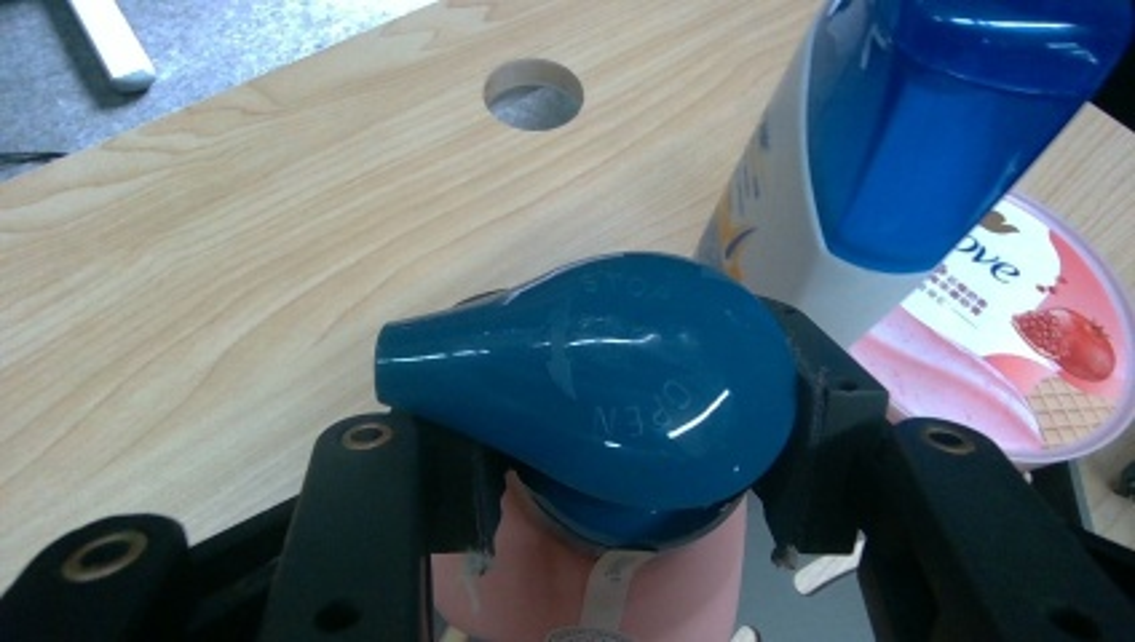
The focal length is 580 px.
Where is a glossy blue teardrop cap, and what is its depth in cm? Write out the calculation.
Location: (611, 370)
Opposite edges: (491, 296), (758, 474)
Span in pixels = √((758 − 491)² + (474 − 296)²) = 321 px
Physical span ≈ 4.4 cm
Depth = focal length × physical span / span in pixels = 580 × 4.4 / 321 = 8.0 cm
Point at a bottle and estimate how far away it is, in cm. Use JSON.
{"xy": [932, 89], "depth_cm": 7.8}
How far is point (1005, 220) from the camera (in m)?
0.182
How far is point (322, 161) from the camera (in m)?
0.263
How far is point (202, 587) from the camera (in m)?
0.064
